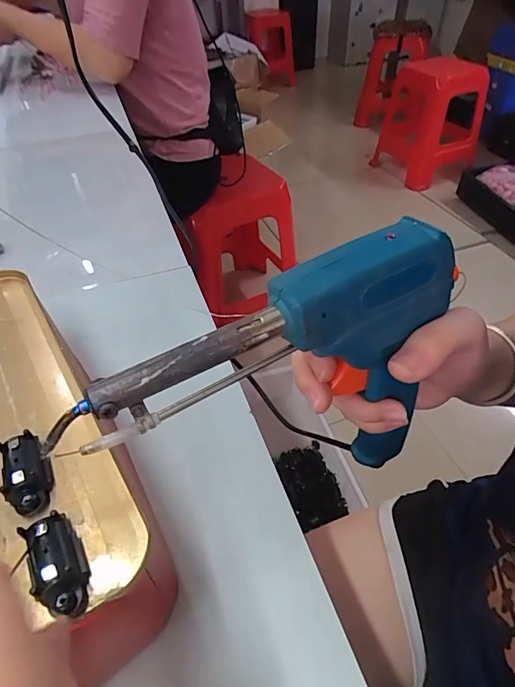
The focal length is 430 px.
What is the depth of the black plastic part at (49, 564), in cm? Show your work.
Endpoints: (51, 511), (75, 618)
Physical size ≈ 4.0 cm
Apparent size = √((75 − 51)² + (618 − 511)²) = 110 px
Distance = focal length × physical size / apparent size = 430 × 4.0 / 110 = 15.6 cm
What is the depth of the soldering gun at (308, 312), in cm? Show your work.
Endpoints: (96, 417), (432, 225)
Physical size ≈ 18.2 cm
Apparent size = √((432 − 96)² + (417 − 225)²) = 387 px
Distance = focal length × physical size / apparent size = 430 × 18.2 / 387 = 20.2 cm
